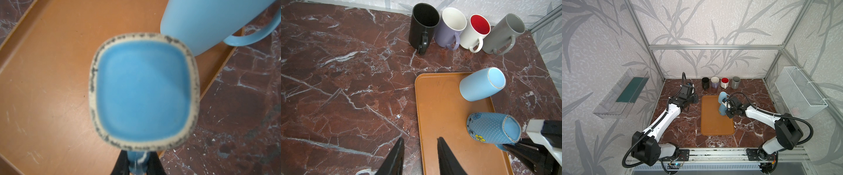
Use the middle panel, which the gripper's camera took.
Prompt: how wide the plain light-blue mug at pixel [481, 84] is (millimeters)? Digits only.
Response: 74

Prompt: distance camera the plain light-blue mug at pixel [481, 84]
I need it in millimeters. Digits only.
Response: 264

